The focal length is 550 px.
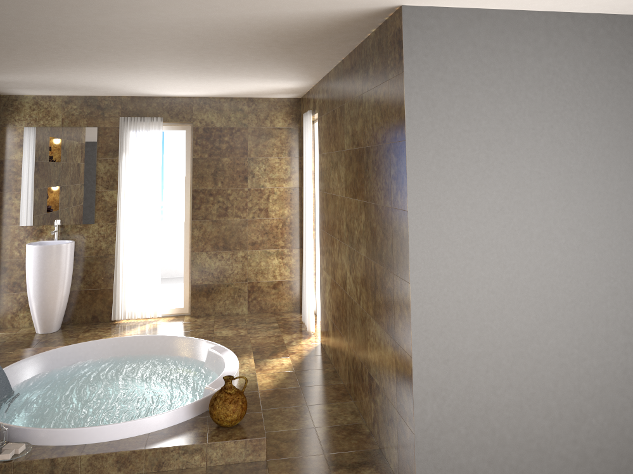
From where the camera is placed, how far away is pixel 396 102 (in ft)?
9.44

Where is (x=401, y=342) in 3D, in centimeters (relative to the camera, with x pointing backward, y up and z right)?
(-305, -53, 44)

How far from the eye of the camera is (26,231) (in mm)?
6109

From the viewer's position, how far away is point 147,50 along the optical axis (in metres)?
3.70

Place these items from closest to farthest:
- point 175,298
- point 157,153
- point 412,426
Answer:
point 412,426 < point 157,153 < point 175,298

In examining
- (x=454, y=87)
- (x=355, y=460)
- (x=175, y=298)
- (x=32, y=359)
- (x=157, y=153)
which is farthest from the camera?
(x=175, y=298)

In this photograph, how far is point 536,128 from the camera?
9.45 feet

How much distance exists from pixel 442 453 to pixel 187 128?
4598mm

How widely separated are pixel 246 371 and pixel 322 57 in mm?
2454

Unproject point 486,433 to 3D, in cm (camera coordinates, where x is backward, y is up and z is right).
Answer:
(-301, -95, 85)

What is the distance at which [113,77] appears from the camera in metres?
4.83

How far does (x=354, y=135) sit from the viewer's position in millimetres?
3841

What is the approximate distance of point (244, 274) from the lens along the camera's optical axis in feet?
21.5

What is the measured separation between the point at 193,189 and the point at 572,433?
14.8ft

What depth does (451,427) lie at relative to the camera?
2974mm

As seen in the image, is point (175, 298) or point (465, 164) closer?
point (465, 164)

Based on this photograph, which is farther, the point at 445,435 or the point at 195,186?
the point at 195,186

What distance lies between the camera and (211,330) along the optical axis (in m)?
6.03

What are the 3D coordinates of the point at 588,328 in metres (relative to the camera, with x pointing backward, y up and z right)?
(-3.05, -0.46, 1.43)

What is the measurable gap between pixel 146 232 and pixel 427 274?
4213mm

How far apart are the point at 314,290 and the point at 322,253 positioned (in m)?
1.32

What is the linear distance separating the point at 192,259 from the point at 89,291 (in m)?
1.14
